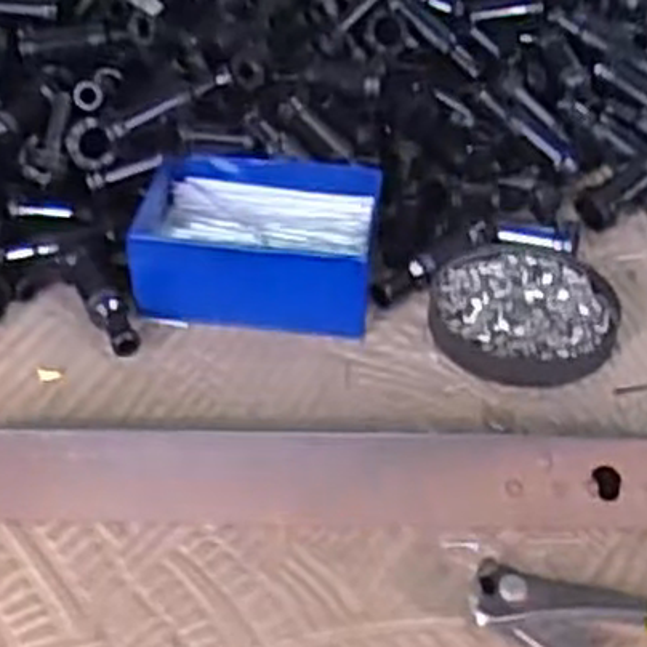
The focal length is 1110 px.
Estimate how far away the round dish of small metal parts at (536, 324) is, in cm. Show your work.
Endpoints: (427, 315), (621, 315)
Actual size ~ 9.0 cm
Size in pixels = 621 - 427 = 194 px
Distance = focal length * actual size / size in pixels = 1110 * 9.0 / 194 = 51.5 cm
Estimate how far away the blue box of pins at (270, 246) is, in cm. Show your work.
Endpoints: (126, 246), (371, 246)
Actual size ~ 11.8 cm
Size in pixels = 371 - 126 = 245 px
Distance = focal length * actual size / size in pixels = 1110 * 11.8 / 245 = 53.5 cm
